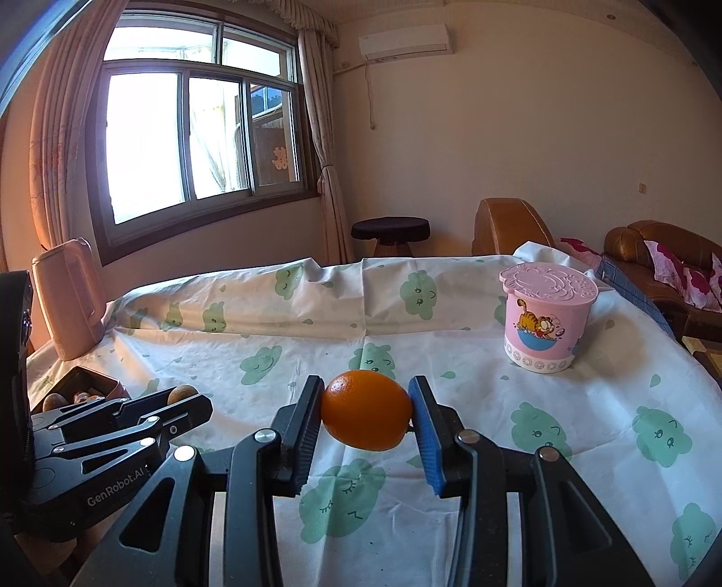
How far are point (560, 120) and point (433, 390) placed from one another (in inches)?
99.06

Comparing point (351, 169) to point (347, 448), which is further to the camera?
point (351, 169)

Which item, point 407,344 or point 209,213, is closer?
point 407,344

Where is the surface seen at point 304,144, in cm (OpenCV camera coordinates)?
(-49.8, -140.2, 198.8)

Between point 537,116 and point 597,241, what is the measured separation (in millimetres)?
1162

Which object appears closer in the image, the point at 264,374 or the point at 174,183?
the point at 264,374

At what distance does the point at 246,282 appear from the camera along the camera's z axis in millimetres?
376

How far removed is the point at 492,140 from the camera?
1754mm

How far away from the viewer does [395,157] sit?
2.133m

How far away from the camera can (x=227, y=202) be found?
4.878 ft

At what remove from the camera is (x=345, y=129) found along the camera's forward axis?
2.159 meters

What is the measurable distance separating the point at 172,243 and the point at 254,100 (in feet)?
4.238

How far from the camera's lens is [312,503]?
141 millimetres

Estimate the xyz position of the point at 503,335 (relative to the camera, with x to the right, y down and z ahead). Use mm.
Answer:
(160, 28, 289)

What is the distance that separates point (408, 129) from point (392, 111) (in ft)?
0.740

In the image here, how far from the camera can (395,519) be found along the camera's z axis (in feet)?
0.421

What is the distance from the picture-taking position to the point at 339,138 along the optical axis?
2.215m

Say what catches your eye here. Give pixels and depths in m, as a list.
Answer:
- bright orange fruit (366,416): 0.100 m
